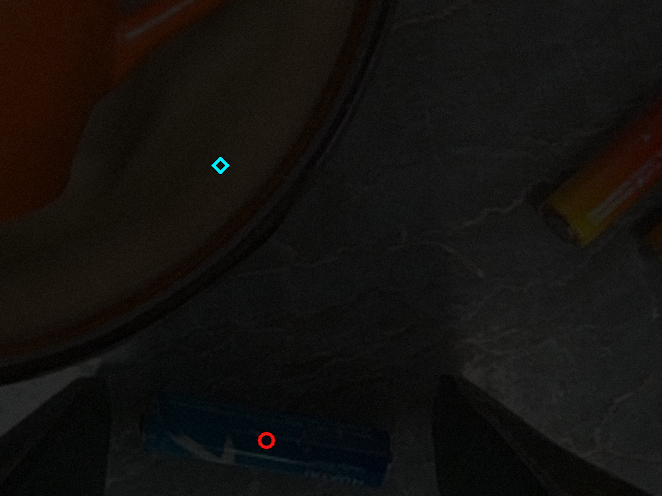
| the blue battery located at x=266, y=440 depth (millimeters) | 146 |
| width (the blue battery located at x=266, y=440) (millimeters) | 10 |
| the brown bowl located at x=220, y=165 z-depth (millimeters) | 104 |
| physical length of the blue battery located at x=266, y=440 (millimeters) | 44 |
